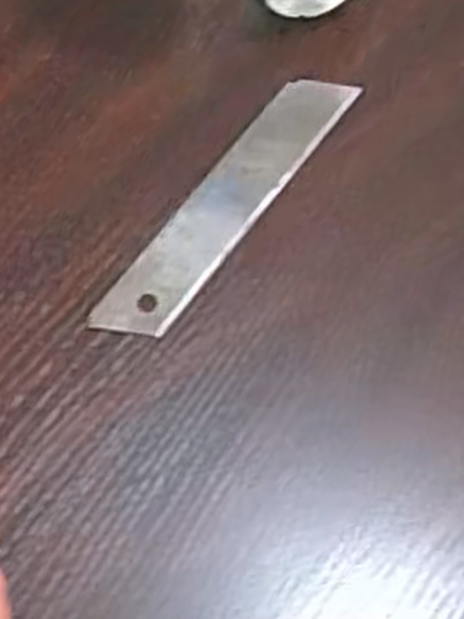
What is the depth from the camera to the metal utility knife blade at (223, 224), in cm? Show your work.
Edges: (330, 83), (119, 331)
Real size parallel to the image plane ≈ 8.9 cm
Size in pixels = sqrt((330 - 119)^2 + (331 - 83)^2) = 326 px
Focal length ≈ 1100 px
Distance from the camera = focal length * real size / size in pixels = 1100 * 8.9 / 326 = 30.0 cm
